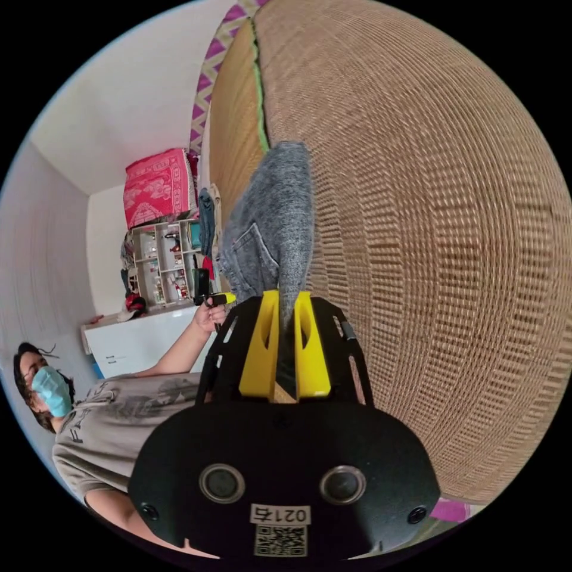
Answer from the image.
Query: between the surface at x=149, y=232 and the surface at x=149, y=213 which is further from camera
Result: surface at x=149, y=232
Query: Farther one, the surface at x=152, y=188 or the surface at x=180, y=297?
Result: surface at x=180, y=297
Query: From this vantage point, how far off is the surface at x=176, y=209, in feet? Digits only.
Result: 6.3
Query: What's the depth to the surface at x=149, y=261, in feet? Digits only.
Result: 7.5
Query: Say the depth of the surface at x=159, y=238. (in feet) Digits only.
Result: 7.3
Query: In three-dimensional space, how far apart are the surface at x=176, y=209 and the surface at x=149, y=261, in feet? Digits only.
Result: 3.5
